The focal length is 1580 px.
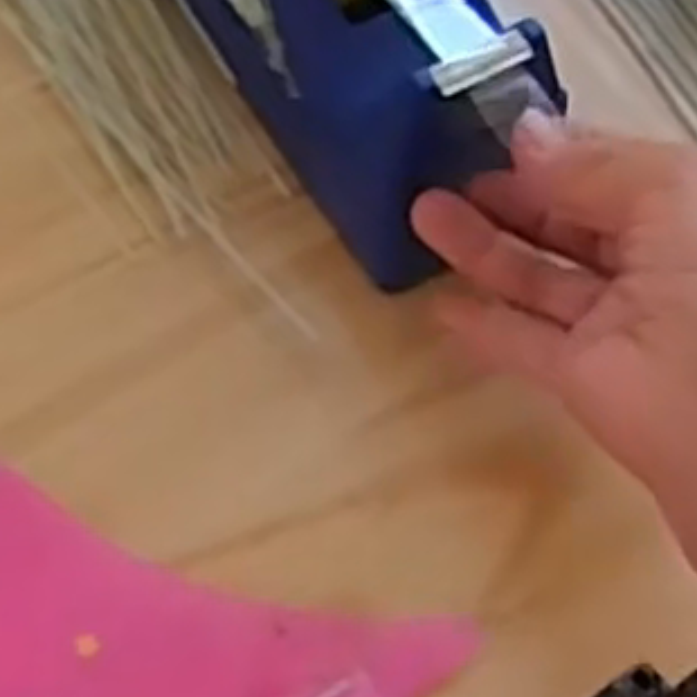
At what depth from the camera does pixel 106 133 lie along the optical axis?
0.555 m

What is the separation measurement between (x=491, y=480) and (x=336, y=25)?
5.99 inches

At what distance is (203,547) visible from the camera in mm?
487

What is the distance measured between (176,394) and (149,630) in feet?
0.262

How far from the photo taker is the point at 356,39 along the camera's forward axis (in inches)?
19.44

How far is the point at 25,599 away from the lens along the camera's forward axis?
0.480m

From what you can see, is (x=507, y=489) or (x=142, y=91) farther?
(x=142, y=91)

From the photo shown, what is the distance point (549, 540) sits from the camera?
1.622ft

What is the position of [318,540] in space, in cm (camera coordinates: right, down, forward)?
(-1.0, 6.0, 49.2)

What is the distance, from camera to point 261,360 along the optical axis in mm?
515

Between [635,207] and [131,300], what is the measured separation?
0.194 m

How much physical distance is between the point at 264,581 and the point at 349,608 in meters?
0.027

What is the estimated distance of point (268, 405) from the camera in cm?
50.8

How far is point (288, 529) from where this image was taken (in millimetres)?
492

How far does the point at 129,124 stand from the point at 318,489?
0.152 m

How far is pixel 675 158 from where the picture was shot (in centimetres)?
40.5

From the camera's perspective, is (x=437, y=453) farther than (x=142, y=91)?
No

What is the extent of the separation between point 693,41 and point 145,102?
0.200m

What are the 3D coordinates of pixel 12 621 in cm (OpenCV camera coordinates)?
(-10.2, 8.2, 47.6)

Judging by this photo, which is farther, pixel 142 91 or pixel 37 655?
pixel 142 91

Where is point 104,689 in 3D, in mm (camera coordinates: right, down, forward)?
(-72, 100, 464)
